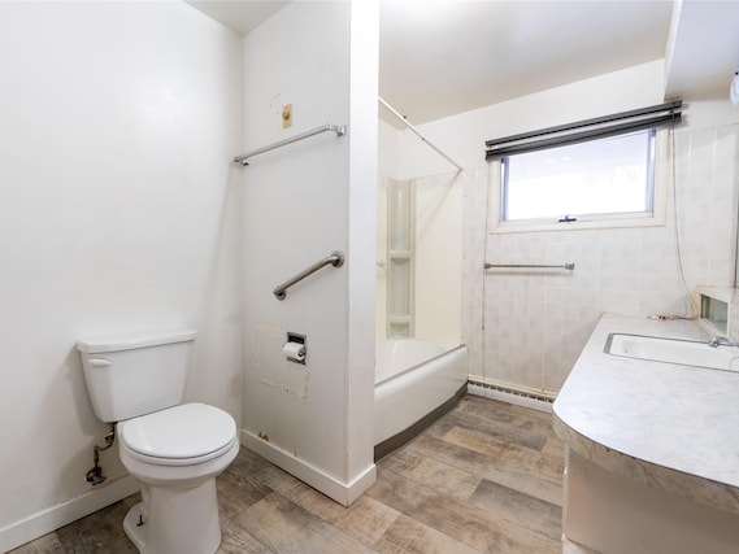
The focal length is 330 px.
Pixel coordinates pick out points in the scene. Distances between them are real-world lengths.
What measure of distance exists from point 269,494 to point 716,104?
3116 mm

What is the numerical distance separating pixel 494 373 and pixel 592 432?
2080mm

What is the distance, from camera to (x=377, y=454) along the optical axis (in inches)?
67.6

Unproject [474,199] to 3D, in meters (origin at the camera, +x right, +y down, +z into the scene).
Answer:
(0.85, -0.63, 2.63)

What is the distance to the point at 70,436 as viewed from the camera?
54.7 inches

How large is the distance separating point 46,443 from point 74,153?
114 centimetres

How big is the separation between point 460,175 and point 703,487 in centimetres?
252

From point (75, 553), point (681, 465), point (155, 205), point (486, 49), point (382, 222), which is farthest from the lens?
point (382, 222)

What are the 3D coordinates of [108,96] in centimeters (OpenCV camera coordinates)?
(-110, -76, 145)

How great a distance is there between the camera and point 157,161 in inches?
63.0

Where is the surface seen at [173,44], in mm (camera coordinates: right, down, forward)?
(-933, -1114, 1636)

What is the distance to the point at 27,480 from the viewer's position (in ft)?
4.26

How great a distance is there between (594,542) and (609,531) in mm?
49

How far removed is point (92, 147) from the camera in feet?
4.67

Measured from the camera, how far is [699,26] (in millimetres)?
1360

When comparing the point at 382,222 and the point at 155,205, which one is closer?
the point at 155,205

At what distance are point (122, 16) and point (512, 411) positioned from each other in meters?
3.06

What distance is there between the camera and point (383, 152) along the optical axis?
2.88 metres

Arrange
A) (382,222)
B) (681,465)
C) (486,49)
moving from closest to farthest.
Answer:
(681,465) → (486,49) → (382,222)

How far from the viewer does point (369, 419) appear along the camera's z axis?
1549mm

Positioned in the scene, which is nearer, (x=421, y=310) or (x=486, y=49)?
(x=486, y=49)

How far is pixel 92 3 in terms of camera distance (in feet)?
4.61

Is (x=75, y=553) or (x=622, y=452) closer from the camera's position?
(x=622, y=452)
